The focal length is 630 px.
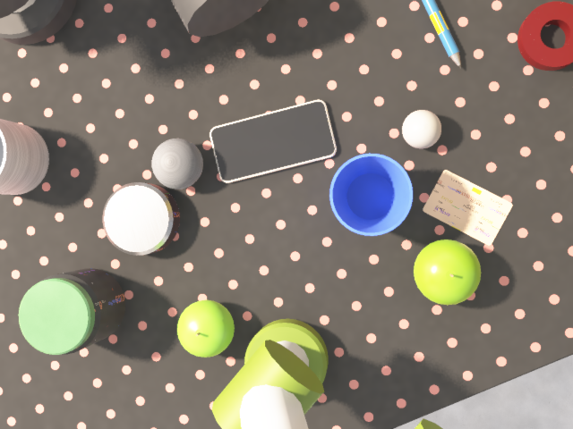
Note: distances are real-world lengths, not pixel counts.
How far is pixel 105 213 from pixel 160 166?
9.2 centimetres

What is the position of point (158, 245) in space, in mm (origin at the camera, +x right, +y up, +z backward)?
(-147, -36, -730)

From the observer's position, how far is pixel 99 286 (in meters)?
0.715

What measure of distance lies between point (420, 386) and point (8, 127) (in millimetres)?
552

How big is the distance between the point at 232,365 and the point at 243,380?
191 mm

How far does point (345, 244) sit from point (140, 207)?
241 millimetres

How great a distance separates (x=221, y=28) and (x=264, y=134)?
0.128 metres

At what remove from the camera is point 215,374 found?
2.483 ft

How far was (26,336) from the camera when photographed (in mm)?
682

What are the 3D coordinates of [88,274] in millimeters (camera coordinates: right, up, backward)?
(-226, -69, -723)

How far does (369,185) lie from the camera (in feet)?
2.394

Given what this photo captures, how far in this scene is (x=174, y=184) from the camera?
71.6 cm

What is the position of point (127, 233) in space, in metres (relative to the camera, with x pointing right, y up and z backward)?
(-0.183, -0.022, -0.733)

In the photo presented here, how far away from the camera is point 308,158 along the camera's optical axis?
734 mm

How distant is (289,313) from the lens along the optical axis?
74.6 centimetres

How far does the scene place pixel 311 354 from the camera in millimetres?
707

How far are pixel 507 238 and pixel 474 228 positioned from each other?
0.125 ft

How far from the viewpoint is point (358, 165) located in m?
0.685
